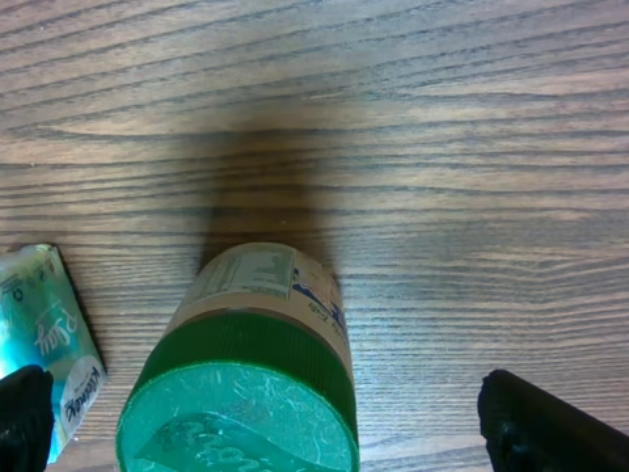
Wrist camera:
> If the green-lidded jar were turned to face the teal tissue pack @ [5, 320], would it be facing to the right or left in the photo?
Left
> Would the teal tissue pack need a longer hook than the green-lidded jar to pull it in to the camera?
Yes
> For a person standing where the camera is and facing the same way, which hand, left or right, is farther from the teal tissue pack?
Right
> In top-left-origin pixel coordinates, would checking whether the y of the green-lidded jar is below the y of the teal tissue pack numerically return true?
No
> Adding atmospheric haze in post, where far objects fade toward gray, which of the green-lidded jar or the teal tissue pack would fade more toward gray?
The teal tissue pack
